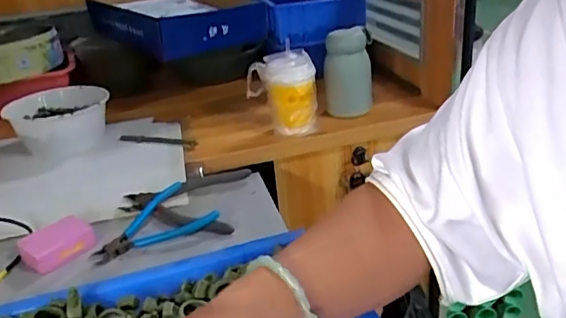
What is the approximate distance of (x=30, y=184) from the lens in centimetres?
78.1

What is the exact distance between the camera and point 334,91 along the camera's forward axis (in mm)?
890

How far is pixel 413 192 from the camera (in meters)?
0.37

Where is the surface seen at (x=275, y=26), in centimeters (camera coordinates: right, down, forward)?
(-1.4, -26.7, 104.9)

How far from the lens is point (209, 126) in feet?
3.13

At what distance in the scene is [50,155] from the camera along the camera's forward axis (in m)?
0.86

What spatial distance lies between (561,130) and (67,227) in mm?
548

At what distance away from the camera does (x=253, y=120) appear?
3.097 ft

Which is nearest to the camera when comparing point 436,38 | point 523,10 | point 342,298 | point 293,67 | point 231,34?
point 523,10

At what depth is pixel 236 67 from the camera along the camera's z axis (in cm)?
117.1

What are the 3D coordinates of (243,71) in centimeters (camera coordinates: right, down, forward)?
(-8.9, -19.8, 117.1)

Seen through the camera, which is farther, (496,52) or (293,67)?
(293,67)

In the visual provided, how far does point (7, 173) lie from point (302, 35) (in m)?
0.60

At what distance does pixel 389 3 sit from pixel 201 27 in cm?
40.6

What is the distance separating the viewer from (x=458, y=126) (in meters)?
0.33

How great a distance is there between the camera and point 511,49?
11.40 inches

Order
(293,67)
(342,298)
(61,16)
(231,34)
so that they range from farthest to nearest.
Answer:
(61,16), (231,34), (293,67), (342,298)

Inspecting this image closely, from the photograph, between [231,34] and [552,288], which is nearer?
[552,288]

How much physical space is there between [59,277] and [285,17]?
650 mm

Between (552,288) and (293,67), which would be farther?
(293,67)

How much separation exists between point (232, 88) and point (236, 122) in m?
0.23

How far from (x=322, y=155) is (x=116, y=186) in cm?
33.9

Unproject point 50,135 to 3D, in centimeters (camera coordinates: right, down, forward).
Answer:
(-37.3, -3.8, 83.5)
